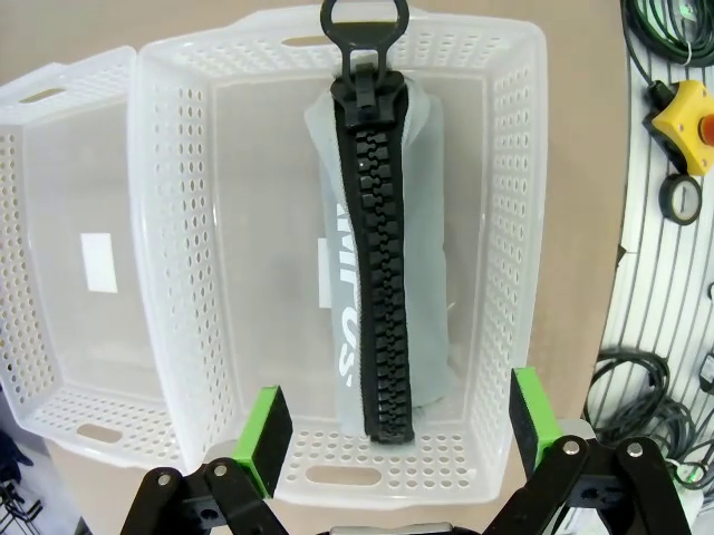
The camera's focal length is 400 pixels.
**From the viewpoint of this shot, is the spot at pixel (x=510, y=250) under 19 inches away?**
yes

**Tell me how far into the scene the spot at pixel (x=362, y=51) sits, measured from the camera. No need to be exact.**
roughly 17 centimetres

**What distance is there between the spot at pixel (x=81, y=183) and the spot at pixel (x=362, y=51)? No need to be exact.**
roughly 25 centimetres

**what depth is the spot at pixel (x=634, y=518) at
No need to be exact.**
roughly 6 centimetres

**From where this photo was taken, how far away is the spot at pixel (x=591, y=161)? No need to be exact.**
roughly 24 centimetres

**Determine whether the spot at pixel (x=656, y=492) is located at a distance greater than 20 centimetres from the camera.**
no

